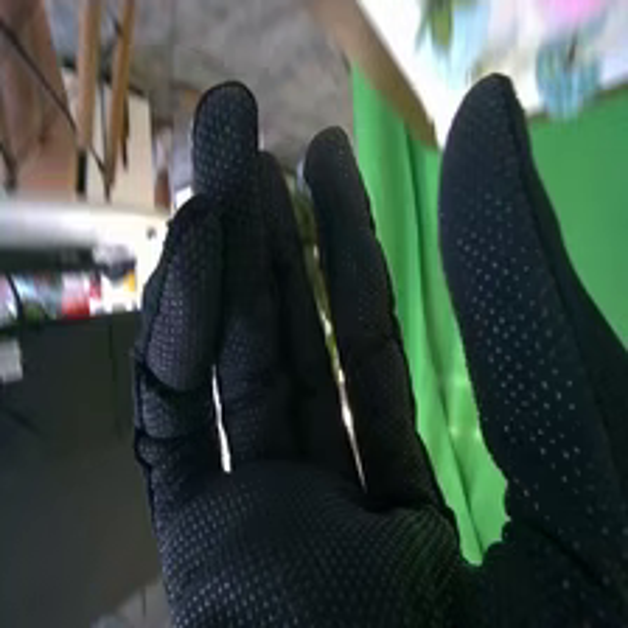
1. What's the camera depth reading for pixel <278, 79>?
~6.9ft
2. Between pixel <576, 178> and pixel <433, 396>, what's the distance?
~2.1ft
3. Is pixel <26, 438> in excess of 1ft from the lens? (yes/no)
yes
